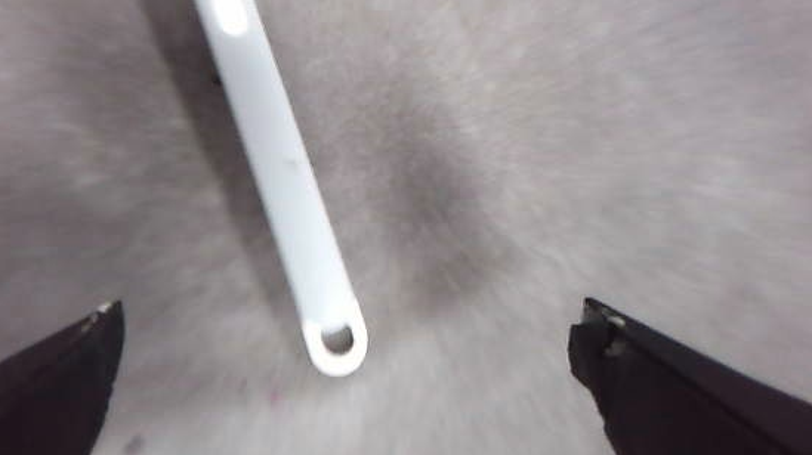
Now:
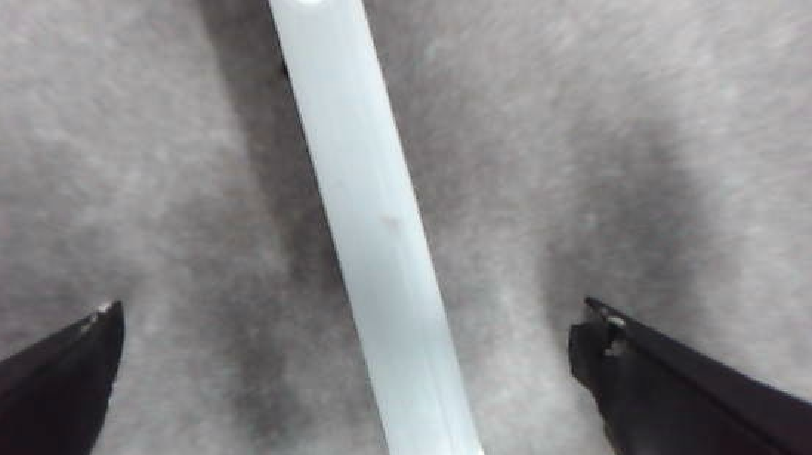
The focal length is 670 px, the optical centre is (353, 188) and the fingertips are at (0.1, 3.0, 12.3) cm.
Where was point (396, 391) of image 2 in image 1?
[299, 265]
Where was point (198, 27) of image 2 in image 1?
[157, 53]
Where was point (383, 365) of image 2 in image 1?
[290, 250]
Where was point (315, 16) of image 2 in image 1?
[237, 42]
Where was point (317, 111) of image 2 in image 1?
[240, 98]
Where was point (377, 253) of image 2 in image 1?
[283, 182]
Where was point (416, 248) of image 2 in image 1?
[308, 180]
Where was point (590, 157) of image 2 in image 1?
[411, 127]
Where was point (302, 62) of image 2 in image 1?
[230, 71]
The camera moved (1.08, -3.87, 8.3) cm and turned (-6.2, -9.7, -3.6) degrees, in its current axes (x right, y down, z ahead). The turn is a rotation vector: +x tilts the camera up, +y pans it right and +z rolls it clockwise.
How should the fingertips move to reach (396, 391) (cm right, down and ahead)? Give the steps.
Match in image 1: (299, 265)
Lens distortion: small
With the camera's turn undone = (299, 265) rotated by (6.2, 9.7, 3.6) degrees = (410, 192)
Shift in y = 192 - 391 = -199 px
Pixels from centre = 192 - 188 = 4 px
Depth = (focal length · move down - pixels from centre · move ahead) / shift = (670 · (-3.87) - 4 · 8.3) / (-199) = (-2592.9 - 33.2) / (-199) = -2626.1 / (-199) = 13.2 cm
Right of the camera = (x - centre x) · depth / focal length = (396 - 353) · 13.2 / 670 = 0.8 cm
Down from the camera = (y - centre y) · depth / focal length = (391 - 188) · 13.2 / 670 = 4.0 cm
Offset = (right, down, depth) - fingertips = (0.8, 4.0, 13.2) - (0.1, 3.0, 12.3) = (0.7, 1.0, 0.9) cm
Would the fingertips close on that exact spot? maybe
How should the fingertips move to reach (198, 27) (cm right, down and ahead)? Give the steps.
Match in image 1: (157, 53)
Lens distortion: small
With the camera's turn undone = (157, 53) rotated by (6.2, 9.7, 3.6) degrees = (283, -27)
Shift in x = 283 - 198 = 85 px
Pixels from centre = 283 - 353 = -70 px
Depth = (focal length · move right - pixels from centre · move ahead) / shift = (670 · 1.08 - (-70) · 8.3) / 85 = (723.6 - (-581)) / 85 = 1304.6 / 85 = 15.3 cm
Right of the camera = (x - centre x) · depth / focal length = (198 - 353) · 15.3 / 670 = -3.5 cm
Down from the camera = (y - centre y) · depth / focal length = (27 - 188) · 15.3 / 670 = -3.7 cm
Offset = (right, down, depth) - fingertips = (-3.5, -3.7, 15.3) - (0.1, 3.0, 12.3) = (-3.6, -6.7, 3.0) cm
Would the fingertips close on that exact spot? no
